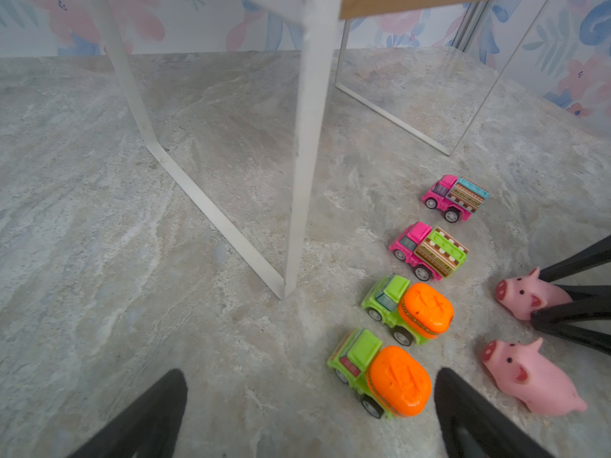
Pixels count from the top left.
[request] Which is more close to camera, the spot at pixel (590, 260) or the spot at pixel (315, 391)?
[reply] spot at pixel (315, 391)
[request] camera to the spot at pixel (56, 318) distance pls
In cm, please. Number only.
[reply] 15.8
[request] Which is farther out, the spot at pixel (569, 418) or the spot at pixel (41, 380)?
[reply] spot at pixel (569, 418)
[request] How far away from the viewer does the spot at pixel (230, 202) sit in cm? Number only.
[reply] 23.4
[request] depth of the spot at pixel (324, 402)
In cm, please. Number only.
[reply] 14.9
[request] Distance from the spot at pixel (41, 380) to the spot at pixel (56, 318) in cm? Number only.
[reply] 3.3
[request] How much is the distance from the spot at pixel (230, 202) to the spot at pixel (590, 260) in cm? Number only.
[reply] 28.3
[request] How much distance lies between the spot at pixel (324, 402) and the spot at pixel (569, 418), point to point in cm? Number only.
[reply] 16.4
